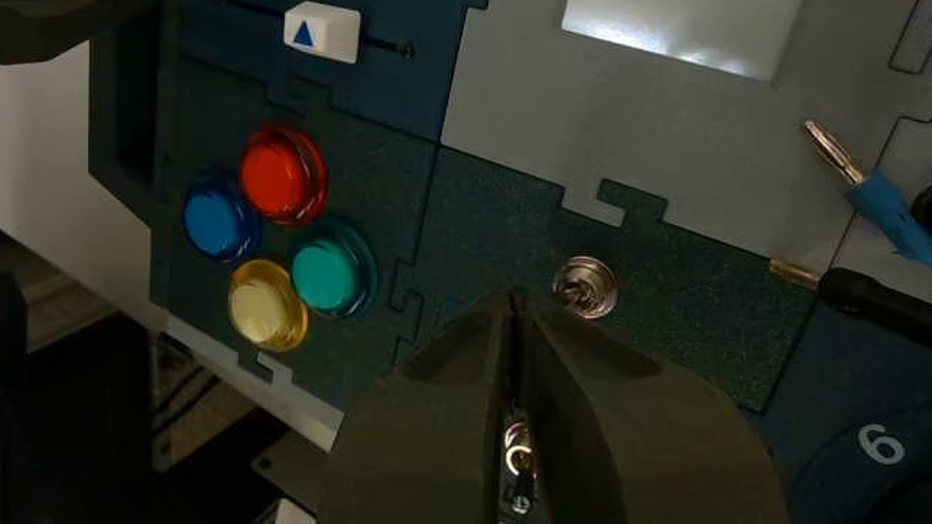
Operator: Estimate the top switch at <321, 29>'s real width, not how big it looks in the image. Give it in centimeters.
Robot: 2.0 centimeters
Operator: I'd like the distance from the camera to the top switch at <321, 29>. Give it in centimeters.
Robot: 16.0 centimeters
